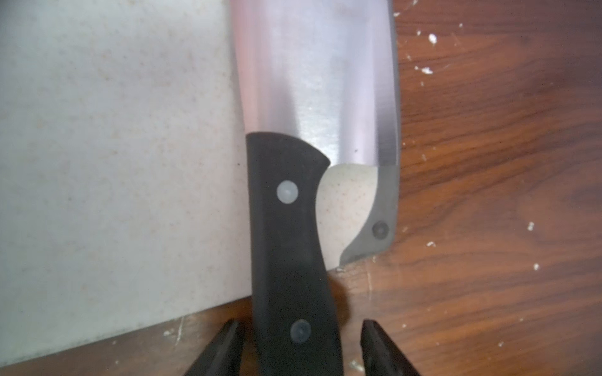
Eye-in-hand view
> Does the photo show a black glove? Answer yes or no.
no
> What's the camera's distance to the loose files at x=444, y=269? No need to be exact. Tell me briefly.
I can't see the loose files here.
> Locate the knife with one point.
x=312, y=78
